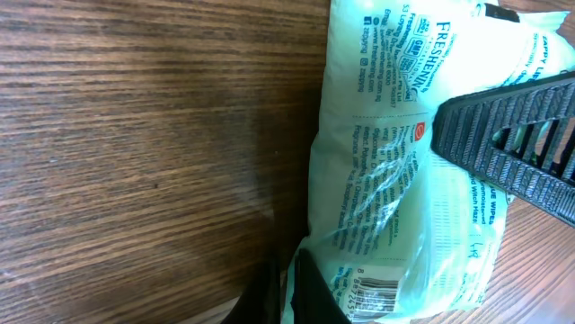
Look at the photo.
At what distance from the camera does the spot at pixel [196, 236] appear?
[A] 5 cm [B] 8 cm
B
The spot at pixel [472, 236] is how far from the camera?
[A] 6 cm [B] 9 cm
B
By how much does the camera's distance to the spot at pixel [295, 190] exceed its distance to the spot at pixel [485, 19]?
[A] 2 cm [B] 22 cm [C] 5 cm [D] 10 cm
A
